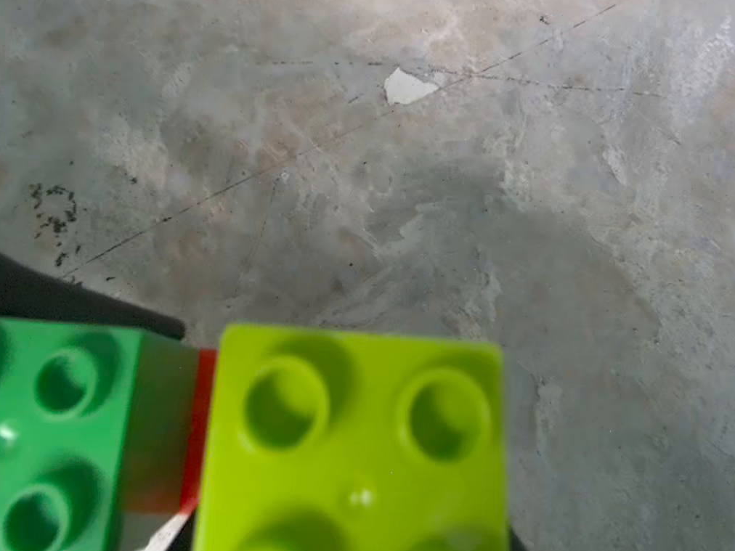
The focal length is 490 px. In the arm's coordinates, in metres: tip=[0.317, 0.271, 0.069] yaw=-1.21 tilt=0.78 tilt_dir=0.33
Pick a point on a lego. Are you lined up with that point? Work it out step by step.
Lego: at (350, 544)
Going straight down, the gripper lands at: (335, 505)
Offset right in the image ≈ -0.001 m
Offset up in the image ≈ 0.006 m (as if seen from straight overhead; perspective puts the point's pixel below the landing spot)
Image right, in the arm's axes = (cos(yaw), sin(yaw)) = (cos(-1.21), sin(-1.21)) = (0.353, -0.936)
Image up, in the arm's axes = (-sin(yaw), cos(yaw)) = (0.936, 0.353)
Move = offset right × image right + offset up × image up = -0.001 × (0.353, -0.936) + 0.006 × (0.936, 0.353) = (0.005, 0.003) m
Target = tip + move = (0.317, 0.271) + (0.005, 0.003) = (0.322, 0.274) m
Length of the move = √(0.005² + 0.003²) = 0.006 m
Lined up (within 0.02 m)? 0.006 < 0.02, so yes
